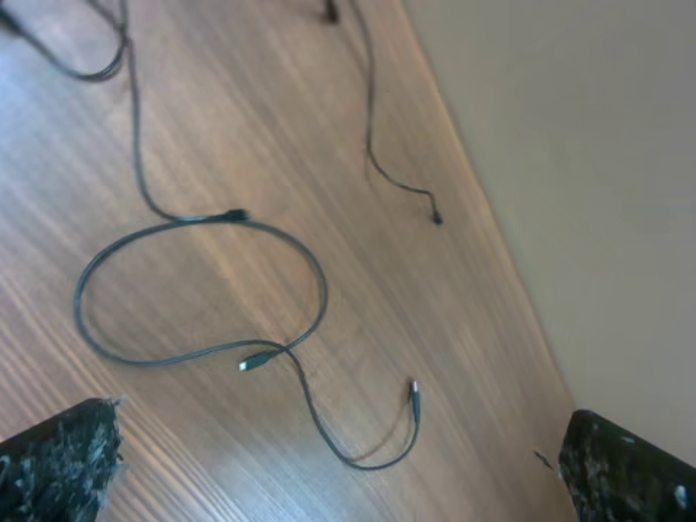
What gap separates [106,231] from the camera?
38.0 cm

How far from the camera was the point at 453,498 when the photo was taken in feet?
2.145

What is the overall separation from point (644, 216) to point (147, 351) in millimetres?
555

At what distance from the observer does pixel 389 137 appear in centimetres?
56.4

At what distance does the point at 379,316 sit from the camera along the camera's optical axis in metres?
0.561

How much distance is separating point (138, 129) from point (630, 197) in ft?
1.734

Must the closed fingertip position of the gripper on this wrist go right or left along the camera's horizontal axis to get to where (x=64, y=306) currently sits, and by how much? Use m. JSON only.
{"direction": "left", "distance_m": 0.220}

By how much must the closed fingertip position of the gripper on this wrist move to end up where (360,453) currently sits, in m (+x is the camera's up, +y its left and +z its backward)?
(-0.191, -0.016, -0.453)

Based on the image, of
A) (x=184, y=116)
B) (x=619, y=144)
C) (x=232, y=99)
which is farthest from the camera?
(x=619, y=144)

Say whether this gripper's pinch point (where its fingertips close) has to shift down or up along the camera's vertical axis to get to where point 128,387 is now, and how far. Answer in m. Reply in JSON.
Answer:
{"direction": "down", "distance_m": 0.073}

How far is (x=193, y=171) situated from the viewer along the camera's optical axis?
421 millimetres

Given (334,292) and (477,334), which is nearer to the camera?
(334,292)

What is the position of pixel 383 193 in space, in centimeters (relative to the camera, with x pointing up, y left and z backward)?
(8.0, -4.2, -56.1)

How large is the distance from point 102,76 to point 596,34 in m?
0.458

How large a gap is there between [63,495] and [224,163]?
388mm

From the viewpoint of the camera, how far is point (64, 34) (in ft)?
1.174

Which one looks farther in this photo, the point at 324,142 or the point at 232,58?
the point at 324,142

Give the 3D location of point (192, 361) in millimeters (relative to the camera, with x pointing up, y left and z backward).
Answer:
(-92, 142, -425)

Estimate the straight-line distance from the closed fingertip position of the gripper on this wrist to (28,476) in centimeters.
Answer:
5.3

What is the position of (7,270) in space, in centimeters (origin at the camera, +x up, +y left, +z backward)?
(-0.7, 24.9, -34.0)

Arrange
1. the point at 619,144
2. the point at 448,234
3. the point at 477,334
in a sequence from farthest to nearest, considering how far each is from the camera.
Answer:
the point at 477,334
the point at 448,234
the point at 619,144

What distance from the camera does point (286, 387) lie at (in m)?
0.486

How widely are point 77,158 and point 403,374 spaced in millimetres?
423

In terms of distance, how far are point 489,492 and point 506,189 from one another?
0.451 metres

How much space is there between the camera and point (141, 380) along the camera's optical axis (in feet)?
1.308

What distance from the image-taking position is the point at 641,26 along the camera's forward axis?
43.2 centimetres
